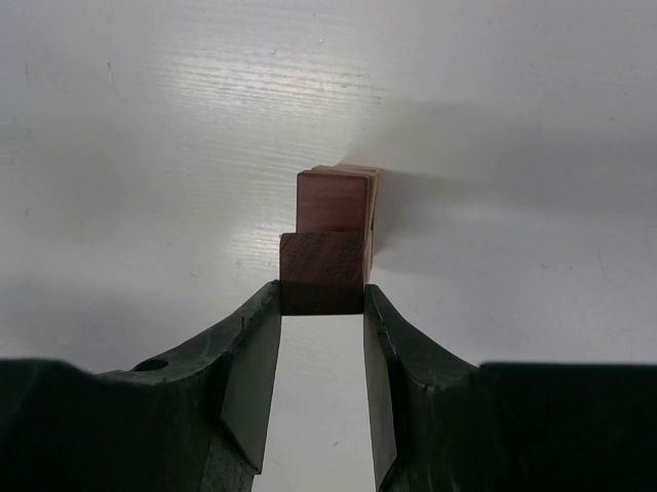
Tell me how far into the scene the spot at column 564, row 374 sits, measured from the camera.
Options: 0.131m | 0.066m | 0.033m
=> 0.033m
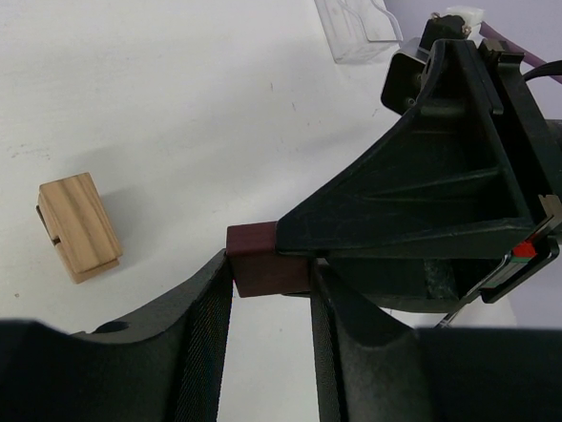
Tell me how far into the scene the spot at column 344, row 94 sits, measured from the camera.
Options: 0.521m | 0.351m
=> 0.521m
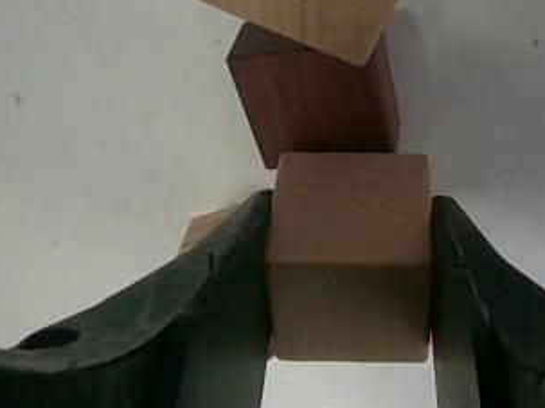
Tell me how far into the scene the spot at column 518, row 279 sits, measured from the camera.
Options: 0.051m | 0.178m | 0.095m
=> 0.095m
